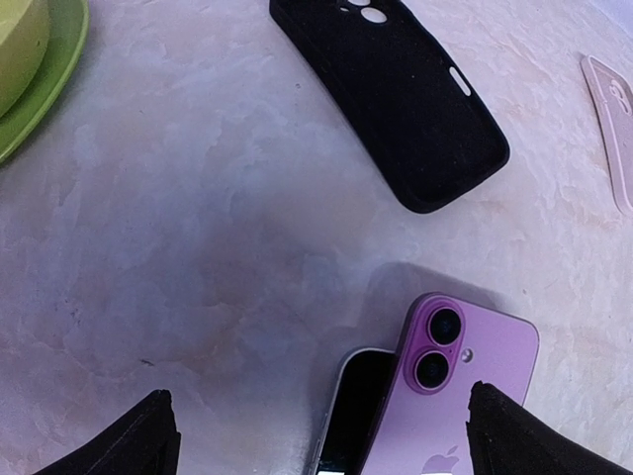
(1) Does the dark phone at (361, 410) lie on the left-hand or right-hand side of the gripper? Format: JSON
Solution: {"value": "right"}
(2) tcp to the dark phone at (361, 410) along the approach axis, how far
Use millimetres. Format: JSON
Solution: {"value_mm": 20}
